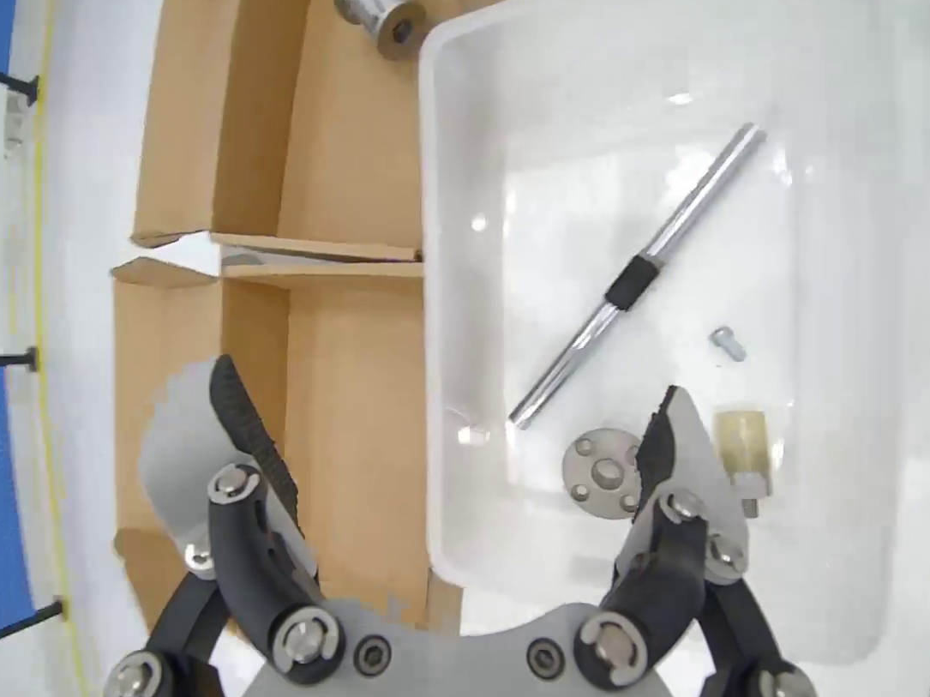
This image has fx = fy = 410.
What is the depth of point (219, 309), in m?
0.345
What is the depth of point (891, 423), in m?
0.203
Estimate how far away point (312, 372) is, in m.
0.381
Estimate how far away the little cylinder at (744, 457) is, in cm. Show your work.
Actual span ≈ 6.1 cm
Edges: (736, 410), (754, 517)
Apparent span = √((754 - 736)² + (517 - 410)²) = 109 px
Distance = focal length × actual span / apparent span = 410 × 6.1 / 109 = 22.9 cm
